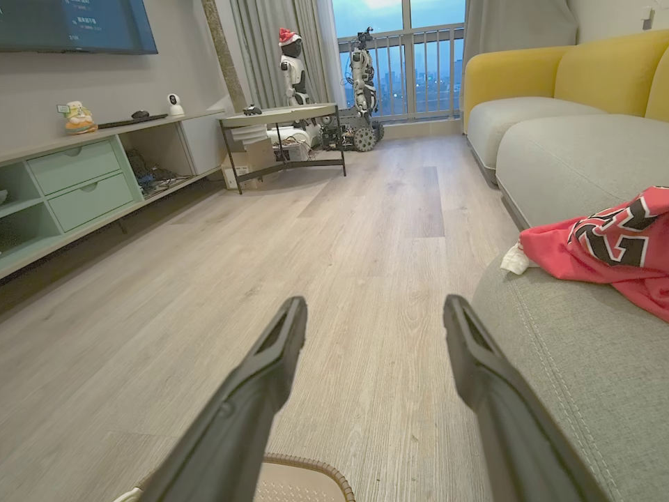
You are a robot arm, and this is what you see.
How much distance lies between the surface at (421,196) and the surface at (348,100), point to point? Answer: The surface at (421,196) and the surface at (348,100) are 7.5 ft apart.
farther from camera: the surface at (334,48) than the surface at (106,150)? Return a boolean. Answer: true
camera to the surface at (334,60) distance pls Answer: The distance between the lens and the surface at (334,60) is 11.5 ft.
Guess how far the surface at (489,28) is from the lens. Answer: From the viewpoint of this photo, the surface at (489,28) is 9.7 ft away.
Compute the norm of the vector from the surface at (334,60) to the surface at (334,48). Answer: In the real scene, the surface at (334,60) and the surface at (334,48) are separated by 0.4 ft, point to point.
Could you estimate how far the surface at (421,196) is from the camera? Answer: From the lens, the surface at (421,196) is about 6.0 ft away.
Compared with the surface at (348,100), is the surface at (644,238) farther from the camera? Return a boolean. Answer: false
